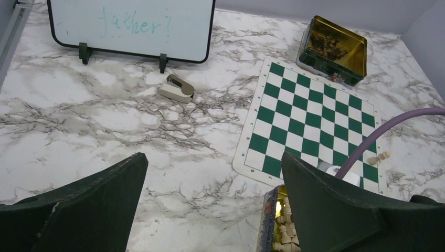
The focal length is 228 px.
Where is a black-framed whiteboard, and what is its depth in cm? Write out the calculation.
Pixel: (131, 26)
Edges: (52, 36), (210, 36)
Size in pixels = 210 - 52 = 158 px
Physical size ~ 29.9 cm
Depth = focal length * physical size / size in pixels = 228 * 29.9 / 158 = 43.1 cm
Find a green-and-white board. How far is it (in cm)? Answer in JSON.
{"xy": [310, 116], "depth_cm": 52.6}
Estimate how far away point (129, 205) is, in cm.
11.9
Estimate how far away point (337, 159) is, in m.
0.487
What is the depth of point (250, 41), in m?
0.603
